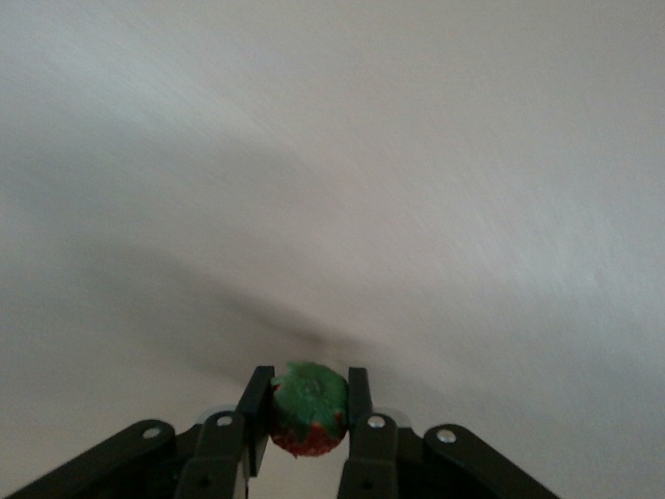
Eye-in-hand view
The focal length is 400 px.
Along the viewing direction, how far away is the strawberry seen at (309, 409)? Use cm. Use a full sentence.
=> Relative to the camera, the strawberry seen at (309, 409) sits at a depth of 12.9 centimetres.
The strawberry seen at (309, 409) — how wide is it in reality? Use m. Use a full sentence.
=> A gripper closing on the strawberry seen at (309, 409) needs an opening of about 0.027 metres.
